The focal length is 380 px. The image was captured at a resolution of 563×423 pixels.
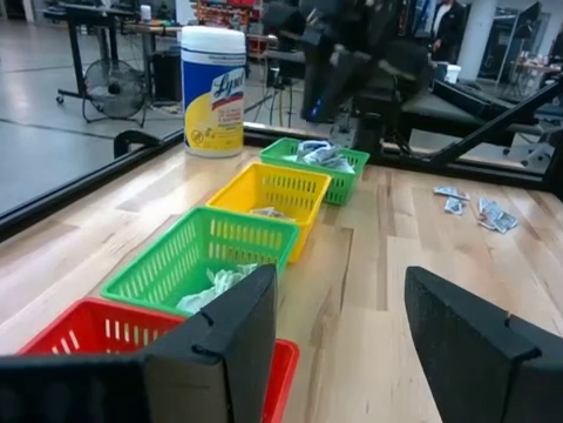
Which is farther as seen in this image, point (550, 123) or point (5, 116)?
point (5, 116)

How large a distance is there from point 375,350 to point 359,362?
2.1 cm

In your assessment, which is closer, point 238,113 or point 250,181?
point 250,181

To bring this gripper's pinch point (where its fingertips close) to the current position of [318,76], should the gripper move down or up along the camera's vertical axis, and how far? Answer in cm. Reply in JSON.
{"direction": "up", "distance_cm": 15.9}

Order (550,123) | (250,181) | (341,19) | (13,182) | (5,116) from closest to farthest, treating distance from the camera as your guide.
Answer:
(341,19) → (250,181) → (550,123) → (13,182) → (5,116)

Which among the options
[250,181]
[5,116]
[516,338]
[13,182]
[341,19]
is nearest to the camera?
[516,338]

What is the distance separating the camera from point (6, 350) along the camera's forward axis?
0.310 metres

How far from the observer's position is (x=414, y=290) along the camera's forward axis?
96 mm

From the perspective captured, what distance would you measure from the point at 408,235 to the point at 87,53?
14.397 ft

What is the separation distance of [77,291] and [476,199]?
617mm

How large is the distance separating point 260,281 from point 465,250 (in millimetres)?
475

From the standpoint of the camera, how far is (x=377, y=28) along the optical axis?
36.1 cm

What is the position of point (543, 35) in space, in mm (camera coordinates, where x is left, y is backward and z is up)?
(-2197, -3013, 1473)

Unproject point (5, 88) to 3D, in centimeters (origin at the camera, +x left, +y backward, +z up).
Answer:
(266.7, -386.4, 118.7)

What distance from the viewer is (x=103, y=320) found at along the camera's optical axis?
284 millimetres

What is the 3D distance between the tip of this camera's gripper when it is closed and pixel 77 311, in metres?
0.233

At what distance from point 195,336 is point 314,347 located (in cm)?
28.9

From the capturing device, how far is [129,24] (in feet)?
10.788

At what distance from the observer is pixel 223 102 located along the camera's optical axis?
705 millimetres

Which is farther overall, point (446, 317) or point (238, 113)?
point (238, 113)

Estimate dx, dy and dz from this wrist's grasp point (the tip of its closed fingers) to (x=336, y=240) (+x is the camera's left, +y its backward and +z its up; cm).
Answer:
(-5.4, -39.0, -1.8)

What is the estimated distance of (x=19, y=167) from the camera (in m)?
2.300

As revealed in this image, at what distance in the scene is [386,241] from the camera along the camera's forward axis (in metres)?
0.503

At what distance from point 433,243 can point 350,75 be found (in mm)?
258

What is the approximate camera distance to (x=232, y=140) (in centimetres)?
75.0

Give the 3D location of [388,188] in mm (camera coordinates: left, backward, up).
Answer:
(-191, -661, 40)

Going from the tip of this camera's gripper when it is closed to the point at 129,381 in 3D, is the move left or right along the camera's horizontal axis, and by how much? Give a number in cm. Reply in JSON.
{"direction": "left", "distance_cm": 3.3}
